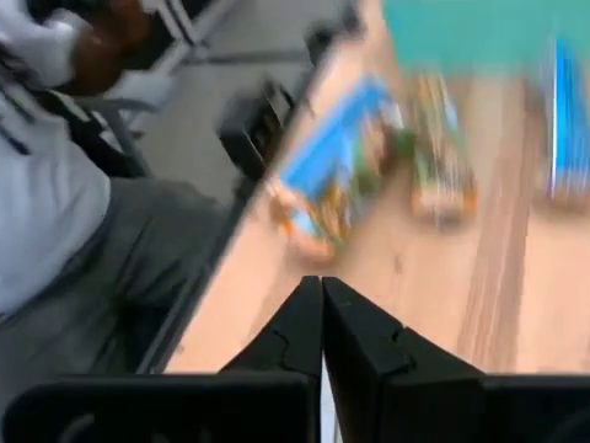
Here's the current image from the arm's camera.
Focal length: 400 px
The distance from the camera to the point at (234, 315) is 0.248 metres.
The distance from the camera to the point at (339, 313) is 0.083 metres.
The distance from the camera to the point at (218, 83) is 2.193 metres.
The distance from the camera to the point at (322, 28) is 0.431 metres.
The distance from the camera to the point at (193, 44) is 2.603 metres.
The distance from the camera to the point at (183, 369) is 0.234 metres.
